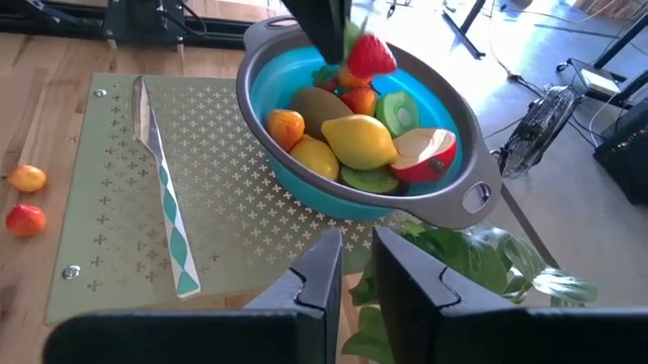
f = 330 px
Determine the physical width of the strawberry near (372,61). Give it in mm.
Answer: 32 mm
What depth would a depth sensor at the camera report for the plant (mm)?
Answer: 212 mm
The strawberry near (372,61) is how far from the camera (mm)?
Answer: 240 mm
